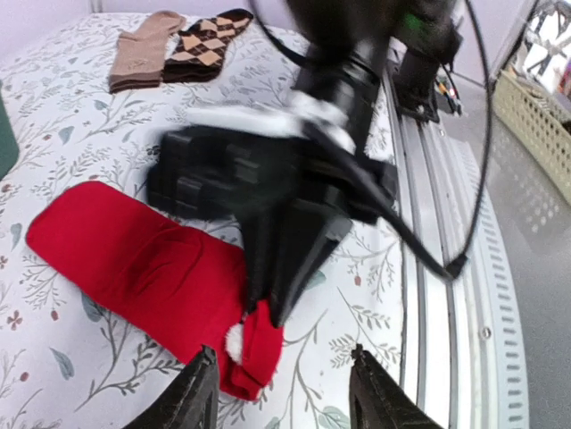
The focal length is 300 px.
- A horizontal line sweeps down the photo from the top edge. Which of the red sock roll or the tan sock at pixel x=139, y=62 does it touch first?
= the tan sock
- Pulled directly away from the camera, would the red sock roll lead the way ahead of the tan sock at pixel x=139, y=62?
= no
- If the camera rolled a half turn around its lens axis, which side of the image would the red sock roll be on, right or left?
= right
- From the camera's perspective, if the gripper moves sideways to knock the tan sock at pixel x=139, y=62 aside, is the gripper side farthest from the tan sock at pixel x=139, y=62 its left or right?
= right
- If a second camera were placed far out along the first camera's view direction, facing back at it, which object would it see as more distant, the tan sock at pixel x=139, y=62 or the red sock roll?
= the red sock roll
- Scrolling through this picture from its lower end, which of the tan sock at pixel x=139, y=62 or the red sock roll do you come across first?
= the red sock roll
